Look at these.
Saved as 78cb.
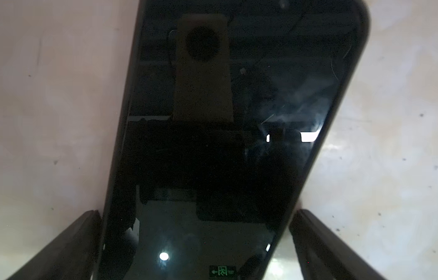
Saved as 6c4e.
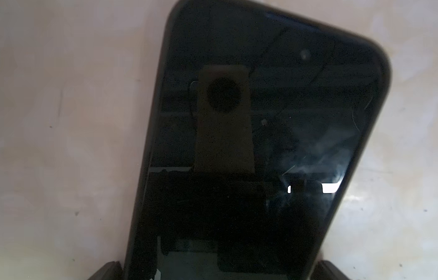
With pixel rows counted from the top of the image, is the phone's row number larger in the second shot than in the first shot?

yes

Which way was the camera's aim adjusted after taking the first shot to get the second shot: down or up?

up

